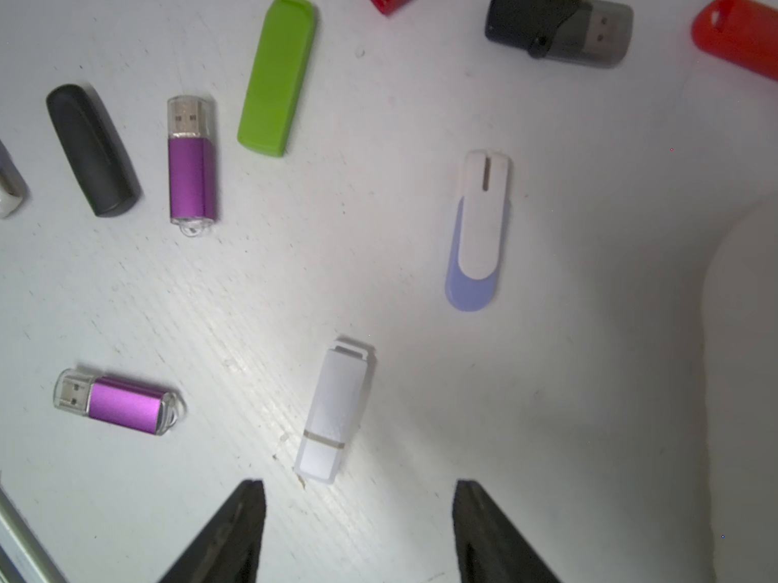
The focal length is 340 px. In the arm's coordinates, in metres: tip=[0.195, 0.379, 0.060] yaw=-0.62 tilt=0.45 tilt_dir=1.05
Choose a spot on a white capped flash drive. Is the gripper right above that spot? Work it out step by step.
White capped flash drive: at (335, 410)
Where the gripper would land: (357, 429)
Error right in the image: about -0.009 m
Error up in the image: about 0.008 m
Image right, in the arm's axes = (cos(yaw), sin(yaw)) = (cos(-0.62), sin(-0.62)) = (0.814, -0.581)
Image up, in the arm's axes = (-sin(yaw), cos(yaw)) = (0.581, 0.814)
Move = error right * image right + error up * image up = -0.009 * (0.814, -0.581) + 0.008 * (0.581, 0.814) = (-0.003, 0.012) m
Goal = tip + move = (0.195, 0.379) + (-0.003, 0.012) = (0.192, 0.391) m
Distance to move = sqrt((-0.003)^2 + 0.012^2) = 0.012 m
Lined up (within 0.02 m)? 0.012 < 0.02, so yes
